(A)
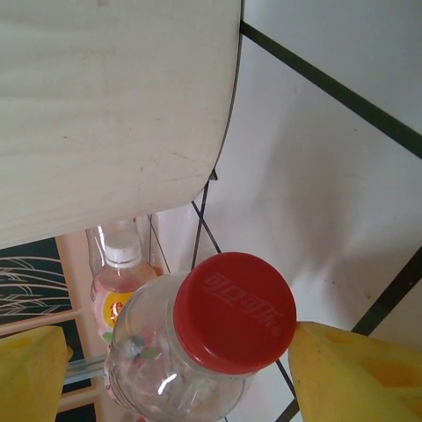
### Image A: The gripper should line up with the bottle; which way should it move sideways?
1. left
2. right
1.

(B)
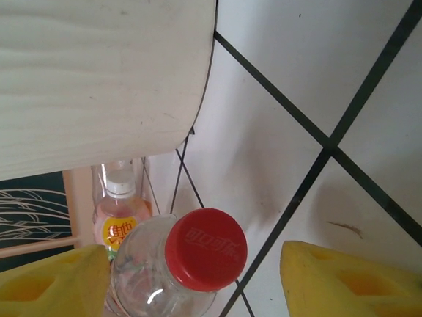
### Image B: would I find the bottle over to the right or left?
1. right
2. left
2.

